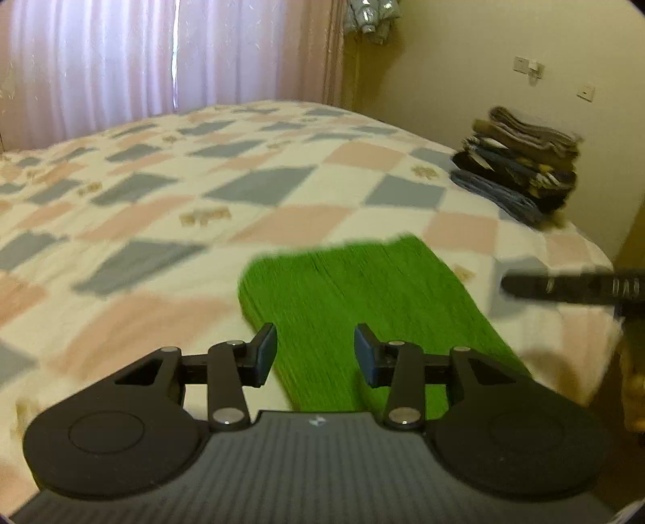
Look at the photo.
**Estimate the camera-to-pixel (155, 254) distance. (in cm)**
35.9 cm

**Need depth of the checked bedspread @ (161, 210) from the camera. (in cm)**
44.6 cm

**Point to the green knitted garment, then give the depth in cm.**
(363, 298), 25.0 cm

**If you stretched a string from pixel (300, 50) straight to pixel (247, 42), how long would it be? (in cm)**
38.6 cm

